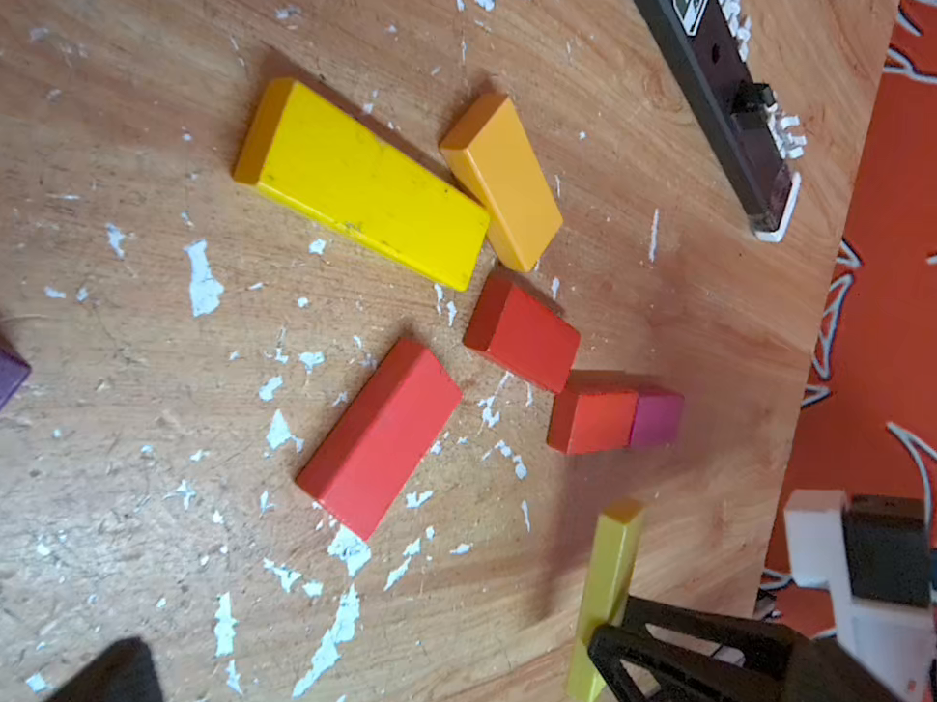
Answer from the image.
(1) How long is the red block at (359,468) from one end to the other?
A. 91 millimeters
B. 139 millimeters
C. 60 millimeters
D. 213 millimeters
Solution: C
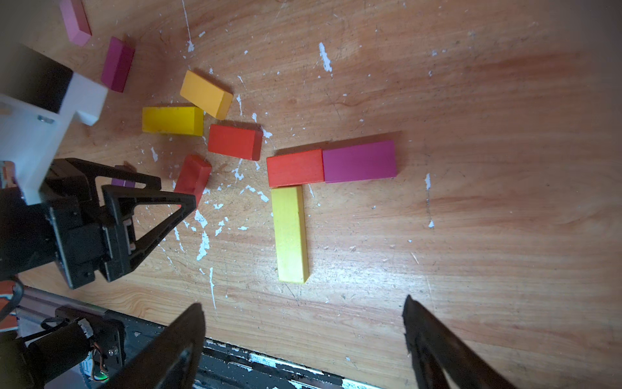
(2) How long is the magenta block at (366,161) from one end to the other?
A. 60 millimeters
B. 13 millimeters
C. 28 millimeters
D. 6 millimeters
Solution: A
